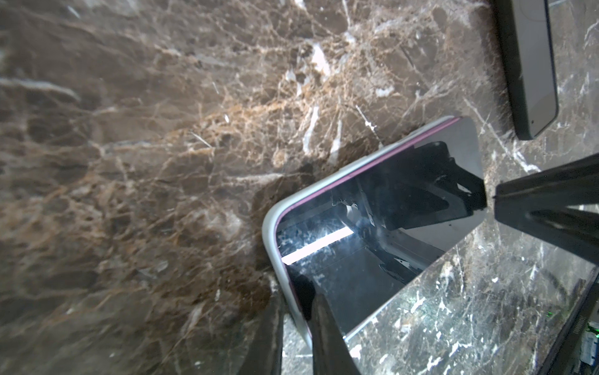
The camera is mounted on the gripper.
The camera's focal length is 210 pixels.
**How much does the wrist need to advance for the fingertips to be even with the white phone case at (270, 233)?**
0.8 cm.

**What's the planar correction from the current tool axis to the white phone case at (270, 233)?**
Left by 1.0 cm; up by 3.3 cm.

